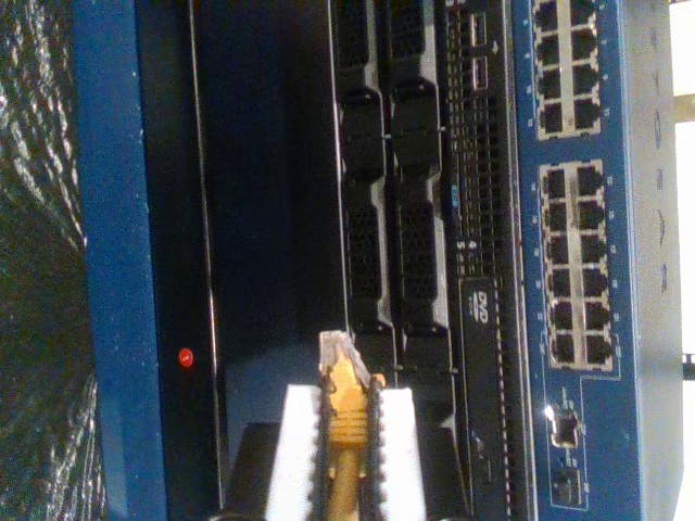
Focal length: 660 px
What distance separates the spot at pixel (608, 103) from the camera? 10.8 inches
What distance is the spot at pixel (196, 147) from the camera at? 14.8 inches
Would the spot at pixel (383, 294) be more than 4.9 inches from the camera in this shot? yes
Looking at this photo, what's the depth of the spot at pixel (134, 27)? 14.1 inches
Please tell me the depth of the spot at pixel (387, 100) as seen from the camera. 12.1 inches
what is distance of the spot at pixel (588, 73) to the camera 10.9 inches
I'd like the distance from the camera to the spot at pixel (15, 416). 11.0 inches
